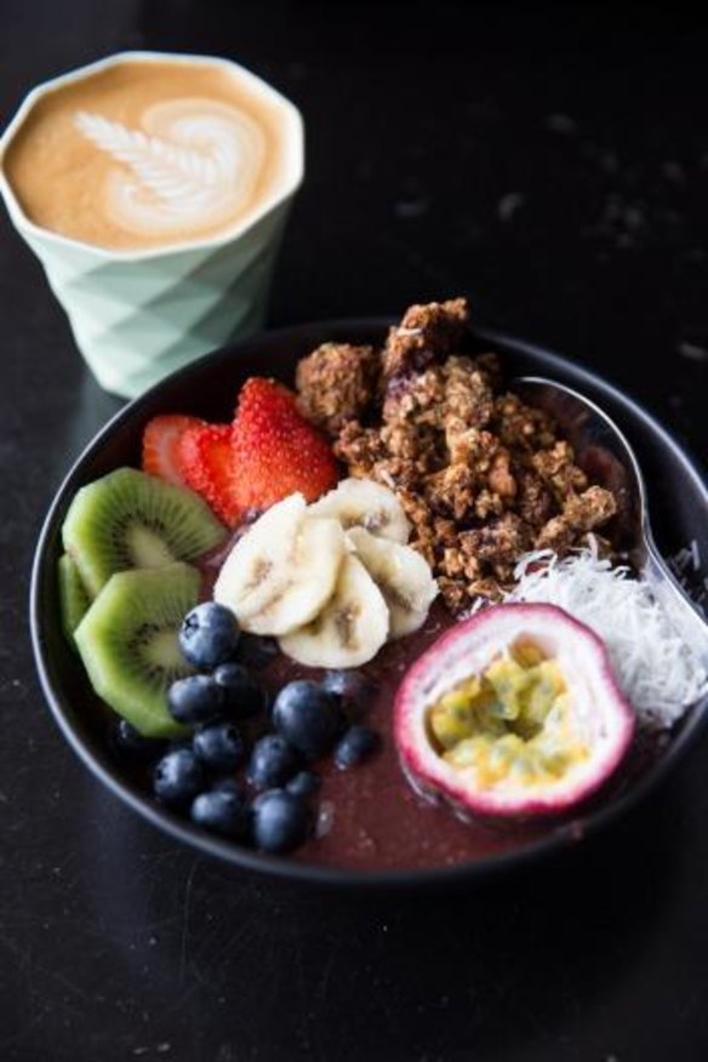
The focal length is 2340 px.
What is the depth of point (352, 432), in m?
0.62
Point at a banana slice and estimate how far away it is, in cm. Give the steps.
Pixel: (281, 569)
Opposite edges: (240, 623), (320, 519)
Size in the image = sqrt((320 - 240)^2 + (623 - 519)^2) = 131 px
Real size: about 3.3 cm
Depth = focal length * real size / size in the image = 2340 * 3.3 / 131 = 58.9 cm
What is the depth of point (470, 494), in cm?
60.5
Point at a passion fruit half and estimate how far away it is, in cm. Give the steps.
Pixel: (513, 713)
Opposite edges: (397, 735), (622, 694)
Size in the image = sqrt((622 - 397)^2 + (735 - 694)^2) = 229 px
Real size: about 5.4 cm
Depth = focal length * real size / size in the image = 2340 * 5.4 / 229 = 55.2 cm
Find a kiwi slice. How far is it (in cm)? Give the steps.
Pixel: (140, 643)
Opposite edges: (130, 721), (148, 569)
Size in the image = sqrt((148 - 130)^2 + (721 - 569)^2) = 153 px
Real size: about 3.8 cm
Depth = focal length * real size / size in the image = 2340 * 3.8 / 153 = 58.1 cm
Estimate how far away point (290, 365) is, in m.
0.65
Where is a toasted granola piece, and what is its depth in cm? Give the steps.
Pixel: (337, 383)
Opposite edges: (308, 420), (366, 347)
Size in the image = sqrt((366 - 308)^2 + (420 - 347)^2) = 93 px
Real size: about 2.5 cm
Depth = focal length * real size / size in the image = 2340 * 2.5 / 93 = 62.9 cm
